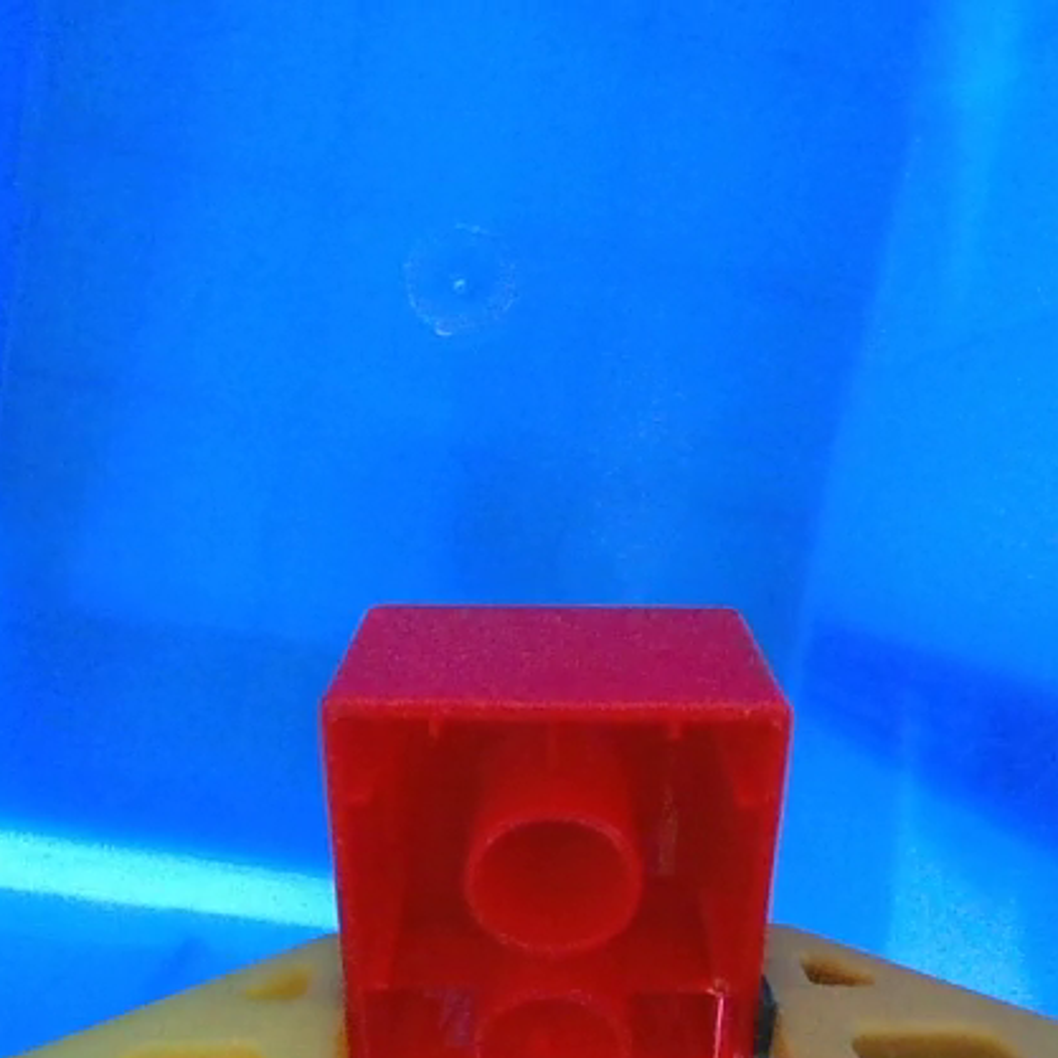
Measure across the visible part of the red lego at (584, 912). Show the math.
Real size ≈ 3.1 cm
Opposite edges: (341, 912), (767, 912)
Apparent size = 767 − 341 = 426 px
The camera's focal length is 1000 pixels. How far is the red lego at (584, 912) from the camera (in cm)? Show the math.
Distance from the camera = focal length × real size ÷ apparent size = 1000 × 3.1 ÷ 426 = 7.3 cm
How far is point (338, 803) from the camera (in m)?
0.071
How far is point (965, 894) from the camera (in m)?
0.128
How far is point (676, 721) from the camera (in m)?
0.070
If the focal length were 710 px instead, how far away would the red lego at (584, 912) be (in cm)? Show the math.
Distance from the camera = focal length × real size ÷ apparent size = 710 × 3.1 ÷ 426 = 5.2 cm
